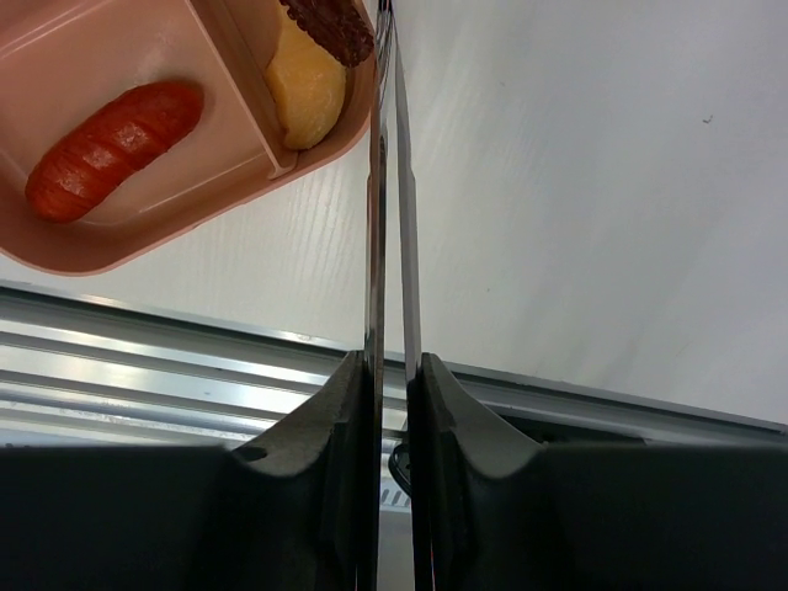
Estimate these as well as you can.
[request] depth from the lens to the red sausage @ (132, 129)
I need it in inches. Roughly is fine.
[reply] 8 inches
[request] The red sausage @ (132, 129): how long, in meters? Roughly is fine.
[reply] 0.09 meters
